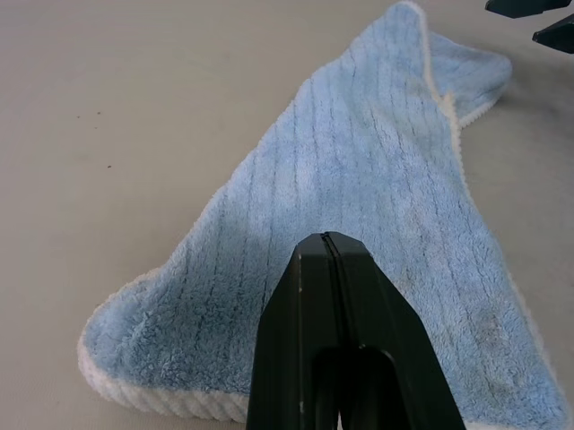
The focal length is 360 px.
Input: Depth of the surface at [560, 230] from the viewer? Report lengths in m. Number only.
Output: 0.205
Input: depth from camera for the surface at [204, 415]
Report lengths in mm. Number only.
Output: 90
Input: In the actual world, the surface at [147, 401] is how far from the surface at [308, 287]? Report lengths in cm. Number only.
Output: 5.4
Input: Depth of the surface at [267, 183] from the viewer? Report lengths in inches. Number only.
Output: 5.4
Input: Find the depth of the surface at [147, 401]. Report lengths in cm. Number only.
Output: 8.6
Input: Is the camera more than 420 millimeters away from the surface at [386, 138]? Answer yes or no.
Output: No.
